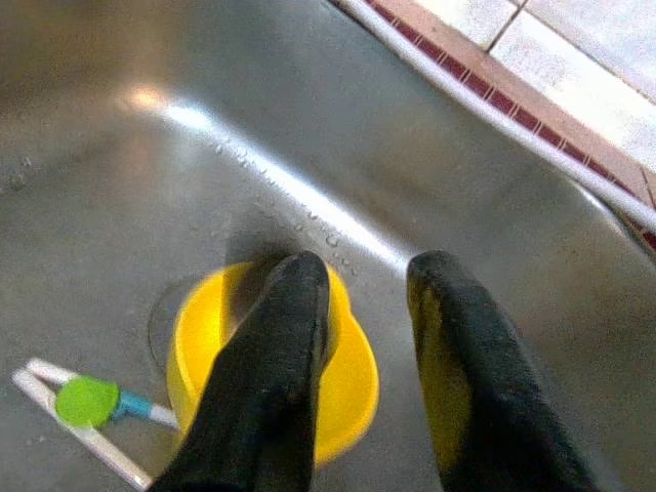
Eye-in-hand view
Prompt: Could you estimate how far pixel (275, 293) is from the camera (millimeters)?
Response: 78

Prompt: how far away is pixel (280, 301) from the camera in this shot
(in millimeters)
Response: 74

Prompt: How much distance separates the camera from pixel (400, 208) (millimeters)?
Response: 311

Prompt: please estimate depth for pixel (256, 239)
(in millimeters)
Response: 312

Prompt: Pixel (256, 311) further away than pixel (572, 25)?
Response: no

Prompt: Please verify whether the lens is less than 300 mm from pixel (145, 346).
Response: yes

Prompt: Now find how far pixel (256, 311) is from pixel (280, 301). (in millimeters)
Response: 4

